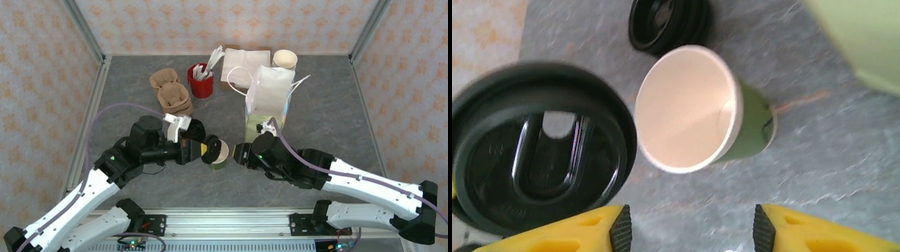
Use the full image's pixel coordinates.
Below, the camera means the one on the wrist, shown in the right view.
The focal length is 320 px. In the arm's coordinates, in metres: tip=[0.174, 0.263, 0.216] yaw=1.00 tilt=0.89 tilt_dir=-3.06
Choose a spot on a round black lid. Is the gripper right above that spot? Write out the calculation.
Round black lid: pixel (542, 143)
Going straight down, the gripper lands at: (844, 186)
Gap right in the picture ≈ -0.081 m
Gap up in the picture ≈ 0.026 m
Picture right, in the arm's axes = (cos(yaw), sin(yaw)) = (cos(1.00), sin(1.00)) = (0.540, 0.841)
Picture up, in the arm's axes = (-sin(yaw), cos(yaw)) = (-0.841, 0.540)
Move = gap right × picture right + gap up × picture up = -0.081 × (0.540, 0.841) + 0.026 × (-0.841, 0.540) = (-0.066, -0.054) m
New position = tip + move = (0.174, 0.263) + (-0.066, -0.054) = (0.108, 0.209) m
Distance to move = √((-0.066)² + (-0.054)²) = 0.085 m
Lined up (within 0.02 m)? 0.085 ≥ 0.02, so no
